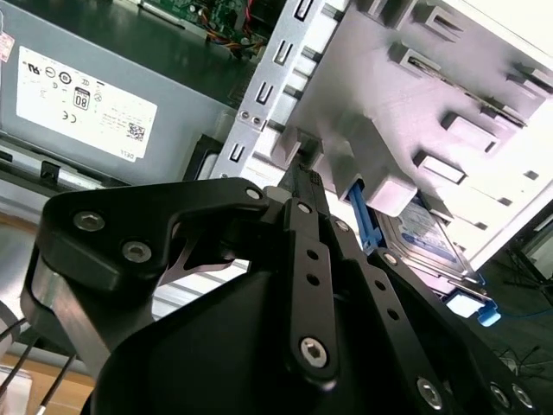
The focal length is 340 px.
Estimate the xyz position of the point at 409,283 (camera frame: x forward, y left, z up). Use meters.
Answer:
(0.110, -0.043, -0.025)

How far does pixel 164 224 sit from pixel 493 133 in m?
0.379

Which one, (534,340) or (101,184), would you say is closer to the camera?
(101,184)

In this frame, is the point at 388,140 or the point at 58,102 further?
the point at 388,140

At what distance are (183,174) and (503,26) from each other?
0.313 m

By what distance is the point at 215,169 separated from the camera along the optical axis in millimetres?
203

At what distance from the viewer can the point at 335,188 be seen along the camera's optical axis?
1.247 feet

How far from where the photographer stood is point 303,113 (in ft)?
1.160

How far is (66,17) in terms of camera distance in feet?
0.636

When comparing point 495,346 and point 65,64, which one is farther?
point 495,346

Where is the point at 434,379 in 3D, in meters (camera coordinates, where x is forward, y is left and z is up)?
(0.069, -0.032, -0.035)

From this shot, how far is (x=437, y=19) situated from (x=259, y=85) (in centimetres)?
20.8

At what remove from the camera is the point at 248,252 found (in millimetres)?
114

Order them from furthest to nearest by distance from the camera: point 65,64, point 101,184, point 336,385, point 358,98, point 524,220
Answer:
point 524,220, point 358,98, point 101,184, point 65,64, point 336,385

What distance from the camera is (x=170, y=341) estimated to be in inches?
2.41

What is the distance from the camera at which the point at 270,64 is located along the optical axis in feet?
0.559

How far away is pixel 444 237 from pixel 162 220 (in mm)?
312

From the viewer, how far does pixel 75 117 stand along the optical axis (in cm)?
20.3

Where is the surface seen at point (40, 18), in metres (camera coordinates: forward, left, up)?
(0.177, 0.123, 0.098)

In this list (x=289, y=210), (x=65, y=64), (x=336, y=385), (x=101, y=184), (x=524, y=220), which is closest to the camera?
(x=336, y=385)

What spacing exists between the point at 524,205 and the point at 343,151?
9.24 inches

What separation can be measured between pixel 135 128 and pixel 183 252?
0.136 meters

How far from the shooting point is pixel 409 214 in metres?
0.333
